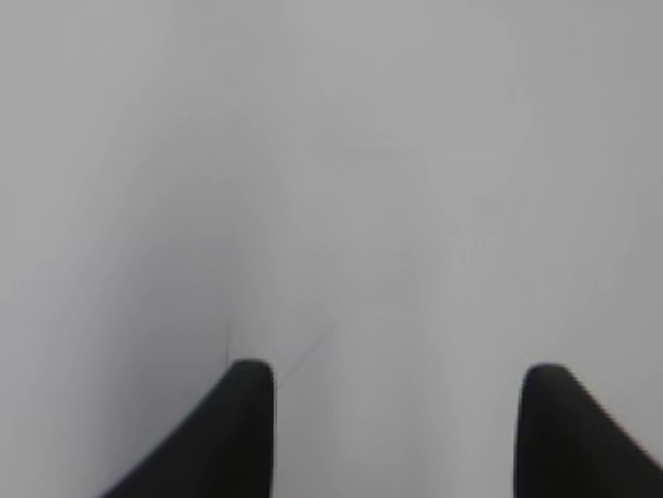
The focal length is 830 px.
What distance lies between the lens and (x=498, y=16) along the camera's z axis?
1.451 ft

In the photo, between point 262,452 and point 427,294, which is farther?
point 427,294

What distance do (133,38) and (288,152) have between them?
10.5 centimetres

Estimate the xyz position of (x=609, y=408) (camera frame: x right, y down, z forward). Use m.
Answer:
(0.120, 0.069, 0.362)

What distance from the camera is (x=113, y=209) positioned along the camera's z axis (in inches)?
15.63

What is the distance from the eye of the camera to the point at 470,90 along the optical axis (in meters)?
0.42

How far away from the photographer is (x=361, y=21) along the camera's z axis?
1.446 ft

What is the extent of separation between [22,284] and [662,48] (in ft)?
1.12

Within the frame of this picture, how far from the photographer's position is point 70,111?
1.370 feet

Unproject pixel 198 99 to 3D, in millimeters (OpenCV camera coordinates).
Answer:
(-67, -75, 421)

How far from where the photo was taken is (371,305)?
1.246 ft

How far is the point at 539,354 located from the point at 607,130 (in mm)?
126

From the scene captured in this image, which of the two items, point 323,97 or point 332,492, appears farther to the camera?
point 323,97

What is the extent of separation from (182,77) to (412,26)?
0.12 metres

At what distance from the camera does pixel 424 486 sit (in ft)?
1.15

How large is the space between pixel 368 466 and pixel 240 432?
0.27m

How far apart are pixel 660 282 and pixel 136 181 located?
0.821ft

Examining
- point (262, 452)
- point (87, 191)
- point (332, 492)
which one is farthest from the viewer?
point (87, 191)

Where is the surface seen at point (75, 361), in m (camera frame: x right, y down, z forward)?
(-0.108, 0.047, 0.370)

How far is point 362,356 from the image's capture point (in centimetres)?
37.1

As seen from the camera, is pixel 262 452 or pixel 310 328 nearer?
pixel 262 452

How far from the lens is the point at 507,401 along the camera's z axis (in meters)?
0.36

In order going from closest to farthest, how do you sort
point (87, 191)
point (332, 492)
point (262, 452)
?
point (262, 452) → point (332, 492) → point (87, 191)
